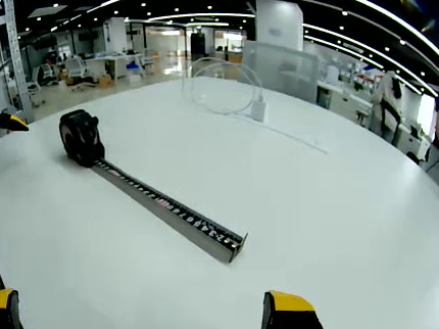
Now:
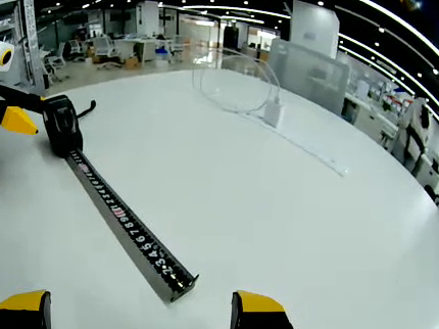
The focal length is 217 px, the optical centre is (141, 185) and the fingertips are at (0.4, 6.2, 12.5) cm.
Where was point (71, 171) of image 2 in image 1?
[102, 177]
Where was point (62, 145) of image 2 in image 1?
[87, 156]
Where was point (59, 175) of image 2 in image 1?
[89, 182]
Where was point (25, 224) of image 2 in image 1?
[66, 229]
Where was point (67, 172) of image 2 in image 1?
[97, 179]
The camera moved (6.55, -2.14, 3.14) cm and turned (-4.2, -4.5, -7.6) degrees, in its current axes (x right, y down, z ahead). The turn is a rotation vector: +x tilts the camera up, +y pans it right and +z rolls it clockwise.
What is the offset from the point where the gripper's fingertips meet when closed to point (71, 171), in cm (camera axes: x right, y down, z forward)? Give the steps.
Same point in image 1: (102, 177)
Lens distortion: small
Without the rotation = (102, 177) rotated by (4.2, 4.5, 7.6) degrees = (122, 157)
Shift in x = 122 − 71 = 51 px
Pixels from centre = 122 − 141 = -19 px
Depth = (focal length × move right − pixels from centre × move ahead) ÷ shift = (217 × 6.55 − (-19) × 3.14) ÷ 51 = (1421.35 − (-59.66)) ÷ 51 = 1481.01 ÷ 51 = 29.0 cm
Right of the camera ≈ -9.6 cm
Down from the camera ≈ -2.0 cm
From the fingertips = (right, down, depth) − fingertips = (-9.6, -2.0, 29.0) − (0.4, 6.2, 12.5) = (-10.0, -8.2, 16.5) cm
Between the fingers? no
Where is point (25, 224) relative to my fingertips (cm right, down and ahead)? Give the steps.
Same point in image 1: (66, 229)
Lens distortion: too large to triangulate
Depth by eye ≈ 21.1 cm
Right of the camera ≈ -12.8 cm
Down from the camera ≈ 4.2 cm
From the fingertips = (right, down, depth) − fingertips = (-12.8, 4.2, 21.1) − (0.4, 6.2, 12.5) = (-13.2, -2.0, 8.6) cm
Between the fingers? no
